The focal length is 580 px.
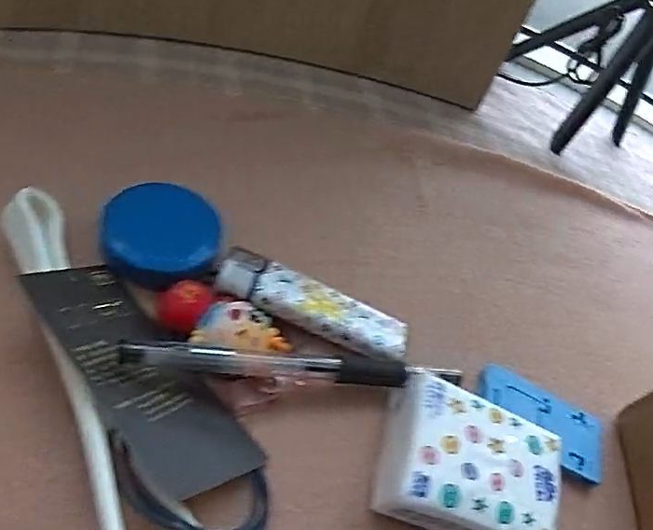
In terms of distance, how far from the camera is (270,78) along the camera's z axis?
34.4 cm

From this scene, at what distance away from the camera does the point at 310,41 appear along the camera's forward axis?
0.36 meters

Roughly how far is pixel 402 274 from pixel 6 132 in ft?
0.66

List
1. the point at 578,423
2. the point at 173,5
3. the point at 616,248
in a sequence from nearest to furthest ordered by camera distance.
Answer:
the point at 578,423, the point at 173,5, the point at 616,248

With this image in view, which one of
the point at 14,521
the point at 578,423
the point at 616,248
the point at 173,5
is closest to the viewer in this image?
the point at 14,521

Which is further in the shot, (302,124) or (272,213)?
(302,124)

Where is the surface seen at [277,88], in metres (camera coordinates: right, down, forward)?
(-0.027, -0.109, 0.340)

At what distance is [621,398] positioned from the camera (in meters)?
0.30

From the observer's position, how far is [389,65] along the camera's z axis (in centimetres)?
38.5

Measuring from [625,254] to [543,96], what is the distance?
0.628 ft

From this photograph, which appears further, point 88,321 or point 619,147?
point 619,147

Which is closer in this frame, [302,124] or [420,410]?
[420,410]

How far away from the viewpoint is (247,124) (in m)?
0.30

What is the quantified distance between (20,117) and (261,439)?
19.5cm

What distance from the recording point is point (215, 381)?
0.20 metres

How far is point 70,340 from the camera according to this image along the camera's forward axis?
17.3cm

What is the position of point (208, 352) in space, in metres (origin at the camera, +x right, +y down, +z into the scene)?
(-0.040, 0.029, 0.191)

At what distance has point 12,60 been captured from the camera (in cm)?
27.8

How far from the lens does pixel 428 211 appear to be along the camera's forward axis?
12.48 inches

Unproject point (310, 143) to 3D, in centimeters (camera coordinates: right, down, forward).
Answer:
(-0.8, -6.7, 31.3)

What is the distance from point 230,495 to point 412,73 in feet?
1.03

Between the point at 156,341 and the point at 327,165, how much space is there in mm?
157

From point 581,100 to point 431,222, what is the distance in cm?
22.9
